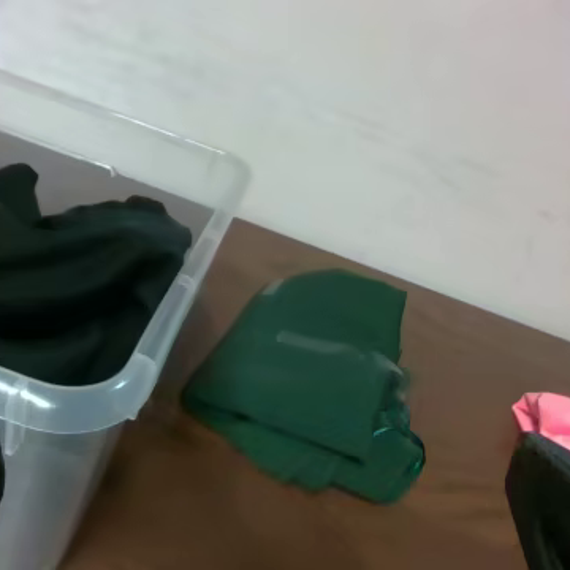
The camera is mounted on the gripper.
<question>Along the gripper's axis, how far is the green cloth at (315,380) ahead of the jaws?</question>
<answer>approximately 8.4 inches</answer>
<question>Does the green cloth at (315,380) appear on the right-hand side relative to the gripper?</question>
<answer>yes</answer>
